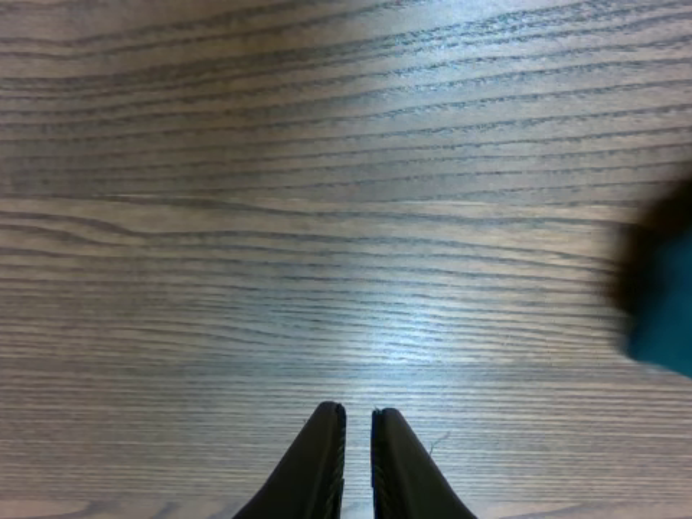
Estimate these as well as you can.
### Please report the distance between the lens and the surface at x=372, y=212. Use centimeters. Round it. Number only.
17

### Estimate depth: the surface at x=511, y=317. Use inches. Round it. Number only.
7

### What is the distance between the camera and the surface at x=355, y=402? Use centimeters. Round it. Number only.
21

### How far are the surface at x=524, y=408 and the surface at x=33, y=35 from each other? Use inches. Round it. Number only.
9

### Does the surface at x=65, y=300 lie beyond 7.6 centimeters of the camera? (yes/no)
Yes.

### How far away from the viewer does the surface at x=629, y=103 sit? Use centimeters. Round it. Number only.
15

